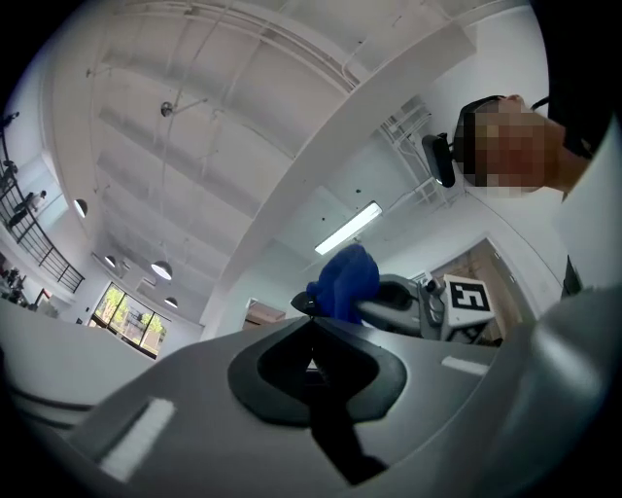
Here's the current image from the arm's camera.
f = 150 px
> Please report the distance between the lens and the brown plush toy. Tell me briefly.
The camera can't see the brown plush toy from here.
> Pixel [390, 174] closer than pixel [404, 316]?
nope
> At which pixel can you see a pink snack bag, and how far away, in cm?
There isn't a pink snack bag in this view.
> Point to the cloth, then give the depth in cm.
[346, 280], 18 centimetres
